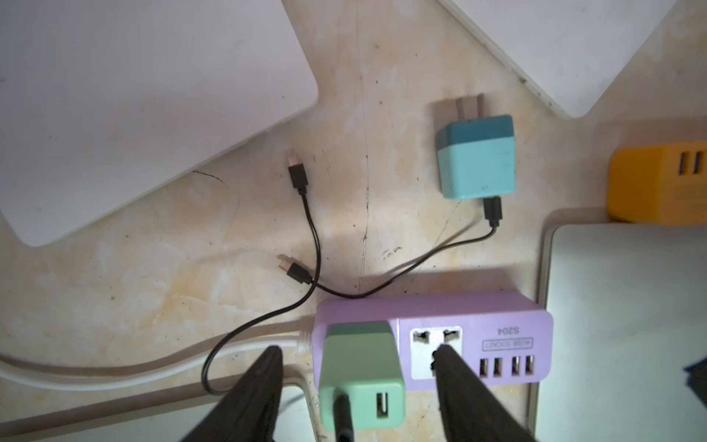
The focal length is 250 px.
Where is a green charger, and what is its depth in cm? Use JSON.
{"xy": [360, 374], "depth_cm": 11.4}
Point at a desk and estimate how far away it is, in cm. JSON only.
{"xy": [172, 267], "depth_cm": 18.1}
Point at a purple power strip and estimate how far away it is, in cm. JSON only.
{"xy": [498, 325], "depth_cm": 15.9}
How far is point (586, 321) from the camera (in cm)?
18.0
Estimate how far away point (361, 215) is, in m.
0.18
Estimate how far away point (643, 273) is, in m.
0.18
